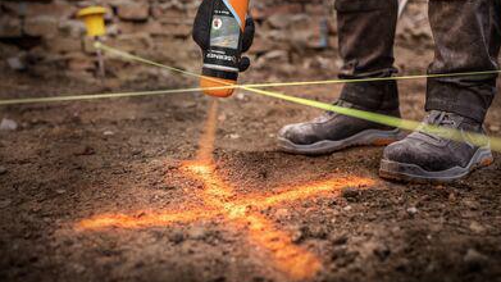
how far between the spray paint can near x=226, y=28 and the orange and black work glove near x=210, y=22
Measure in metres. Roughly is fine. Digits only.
0.03
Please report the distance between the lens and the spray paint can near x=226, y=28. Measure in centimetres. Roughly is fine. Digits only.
107
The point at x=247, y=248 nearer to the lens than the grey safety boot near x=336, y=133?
yep
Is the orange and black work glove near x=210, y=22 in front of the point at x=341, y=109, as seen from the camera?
yep
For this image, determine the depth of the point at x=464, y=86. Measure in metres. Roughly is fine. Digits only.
1.08
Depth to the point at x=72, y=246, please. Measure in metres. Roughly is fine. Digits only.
0.89
